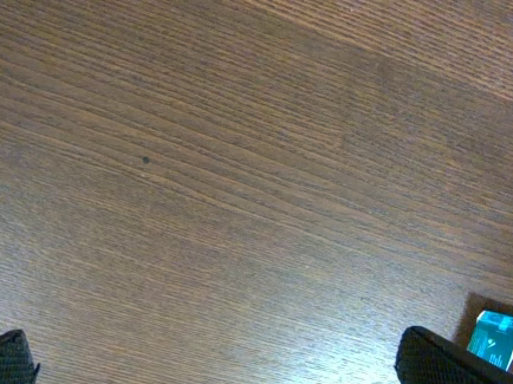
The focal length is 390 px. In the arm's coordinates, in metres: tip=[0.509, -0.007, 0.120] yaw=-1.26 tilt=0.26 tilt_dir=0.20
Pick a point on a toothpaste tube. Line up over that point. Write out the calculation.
Toothpaste tube: at (497, 337)
Going straight down, the gripper lands at: (212, 229)
Gap right in the image: about 0.173 m
Gap up in the image: about -0.066 m
Image right, in the arm's axes = (cos(yaw), sin(yaw)) = (cos(-1.26), sin(-1.26)) = (0.306, -0.952)
Image up, in the arm's axes = (-sin(yaw), cos(yaw)) = (0.952, 0.306)
Move = gap right * image right + gap up * image up = 0.173 * (0.306, -0.952) + (-0.066) * (0.952, 0.306) = (-0.010, -0.185) m
New position = tip + move = (0.509, -0.007) + (-0.010, -0.185) = (0.499, -0.192) m
Distance to move = sqrt((-0.010)^2 + (-0.185)^2) = 0.185 m
Lined up already (within 0.02 m)? 0.185 >= 0.02, so no
